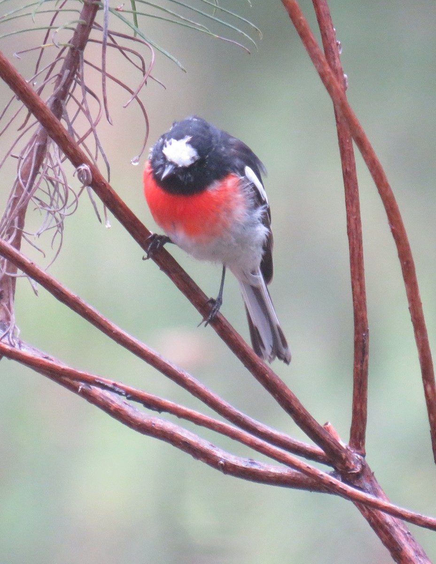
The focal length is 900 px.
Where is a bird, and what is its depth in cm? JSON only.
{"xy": [218, 217], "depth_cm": 37.7}
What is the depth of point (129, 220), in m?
0.263
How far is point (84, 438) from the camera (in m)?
0.463
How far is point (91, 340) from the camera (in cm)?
47.4
